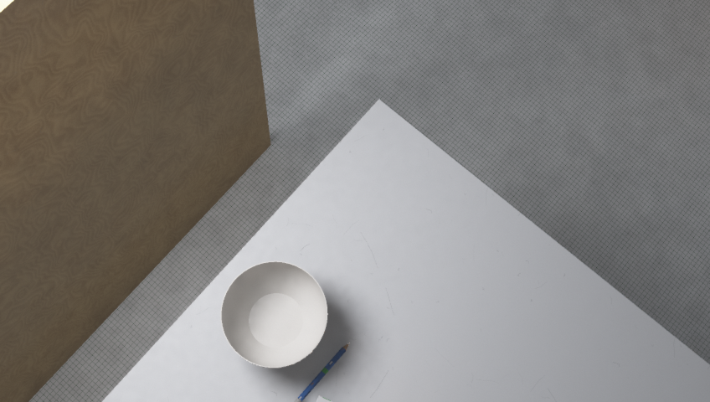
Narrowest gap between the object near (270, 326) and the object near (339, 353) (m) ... 0.040
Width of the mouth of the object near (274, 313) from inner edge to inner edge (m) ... 0.131
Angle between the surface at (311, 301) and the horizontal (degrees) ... 52
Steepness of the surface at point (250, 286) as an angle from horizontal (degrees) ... 54
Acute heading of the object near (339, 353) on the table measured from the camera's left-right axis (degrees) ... 49
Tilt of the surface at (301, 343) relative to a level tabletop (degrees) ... 47
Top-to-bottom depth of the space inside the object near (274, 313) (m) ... 0.064
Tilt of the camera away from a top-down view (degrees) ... 16
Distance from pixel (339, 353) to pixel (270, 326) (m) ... 0.098
